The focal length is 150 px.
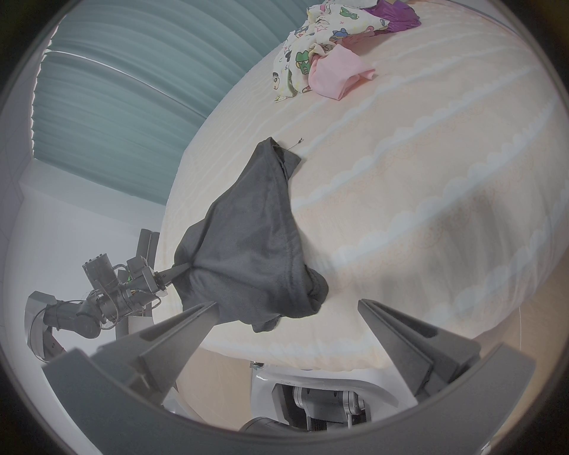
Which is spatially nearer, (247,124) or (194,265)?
(194,265)

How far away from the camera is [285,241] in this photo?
0.162 m

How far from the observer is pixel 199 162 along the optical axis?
0.570 m

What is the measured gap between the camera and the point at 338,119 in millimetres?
176

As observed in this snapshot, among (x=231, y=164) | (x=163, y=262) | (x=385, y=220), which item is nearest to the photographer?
(x=385, y=220)

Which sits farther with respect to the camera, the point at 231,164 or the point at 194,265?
the point at 231,164

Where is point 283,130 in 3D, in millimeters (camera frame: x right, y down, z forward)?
(-2, -174, 245)

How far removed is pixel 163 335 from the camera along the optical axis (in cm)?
4.5

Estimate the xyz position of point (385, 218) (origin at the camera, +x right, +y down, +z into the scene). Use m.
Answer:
(0.085, -0.008, 0.116)

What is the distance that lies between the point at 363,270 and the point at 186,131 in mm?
1963

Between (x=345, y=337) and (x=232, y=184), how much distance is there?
0.977 feet

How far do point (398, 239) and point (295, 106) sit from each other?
288mm

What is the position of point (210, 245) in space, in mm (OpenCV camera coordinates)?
(-131, 31, 256)

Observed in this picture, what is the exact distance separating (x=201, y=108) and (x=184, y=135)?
1.247ft

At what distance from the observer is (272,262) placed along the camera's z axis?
159 millimetres

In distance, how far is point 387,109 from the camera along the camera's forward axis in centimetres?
13.1

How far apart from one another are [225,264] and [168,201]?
3.410 ft

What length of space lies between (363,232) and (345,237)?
17 millimetres

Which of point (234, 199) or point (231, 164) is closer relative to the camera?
point (234, 199)

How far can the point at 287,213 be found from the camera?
0.179 m

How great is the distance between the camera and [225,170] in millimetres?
357

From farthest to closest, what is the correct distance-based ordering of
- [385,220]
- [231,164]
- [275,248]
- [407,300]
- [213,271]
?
[231,164]
[213,271]
[275,248]
[385,220]
[407,300]

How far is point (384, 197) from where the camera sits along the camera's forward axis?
0.393 ft
